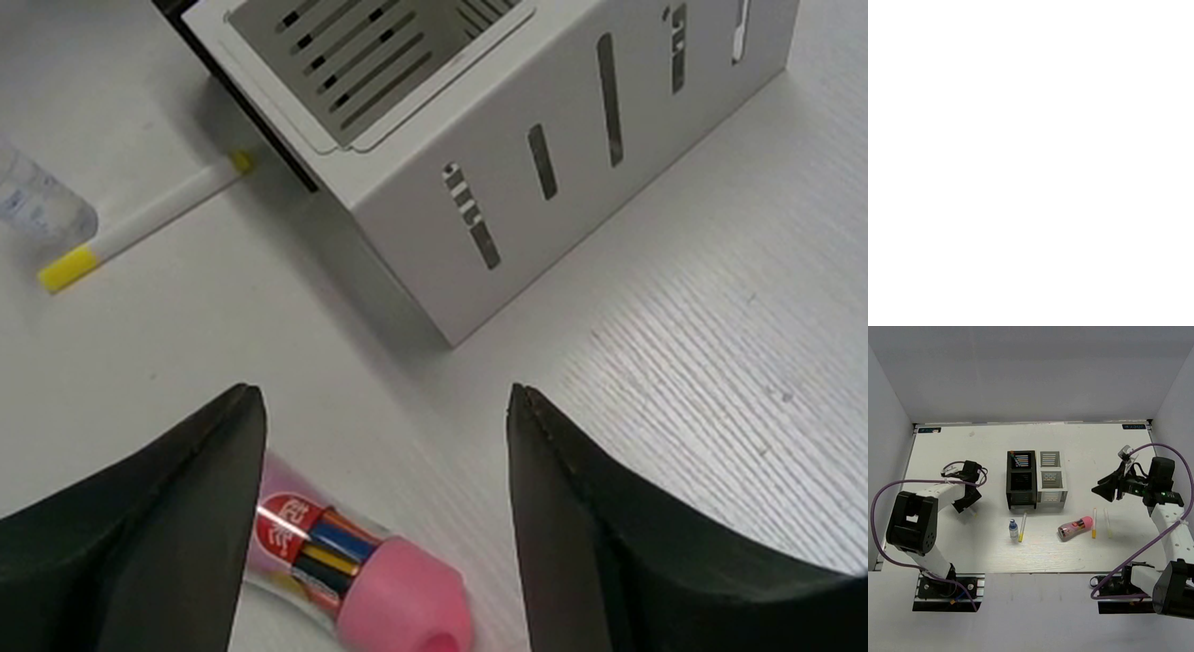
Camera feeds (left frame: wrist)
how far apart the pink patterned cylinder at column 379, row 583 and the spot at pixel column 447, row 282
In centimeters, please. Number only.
10.8
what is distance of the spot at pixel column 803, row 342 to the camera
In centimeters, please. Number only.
31.7
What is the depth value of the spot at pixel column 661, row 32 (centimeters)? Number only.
27.3
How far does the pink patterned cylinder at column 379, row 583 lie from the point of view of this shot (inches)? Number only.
11.3
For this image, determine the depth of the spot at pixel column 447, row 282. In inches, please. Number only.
12.0
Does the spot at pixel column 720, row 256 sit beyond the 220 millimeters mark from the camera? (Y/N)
Y.
